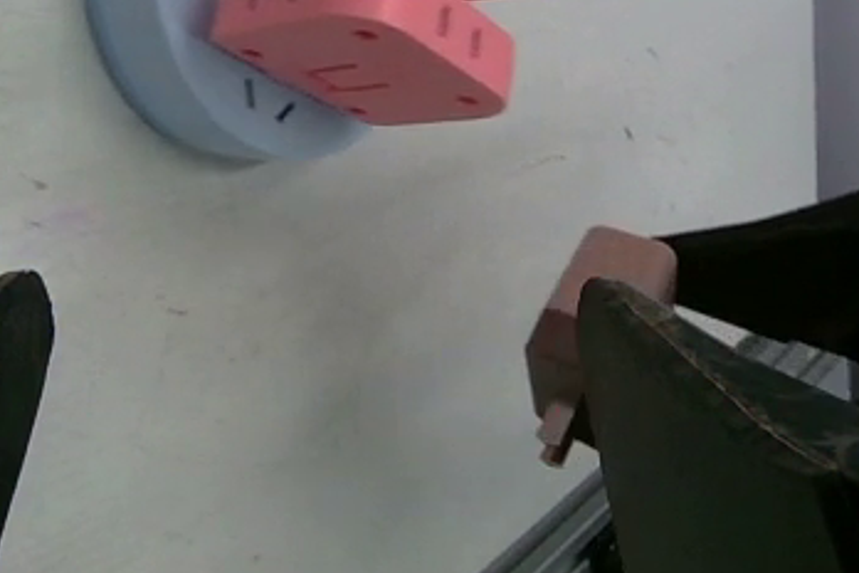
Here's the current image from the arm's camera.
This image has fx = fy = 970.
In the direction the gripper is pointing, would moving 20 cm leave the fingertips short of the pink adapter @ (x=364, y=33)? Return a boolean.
False
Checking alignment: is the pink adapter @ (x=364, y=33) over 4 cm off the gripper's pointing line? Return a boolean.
False
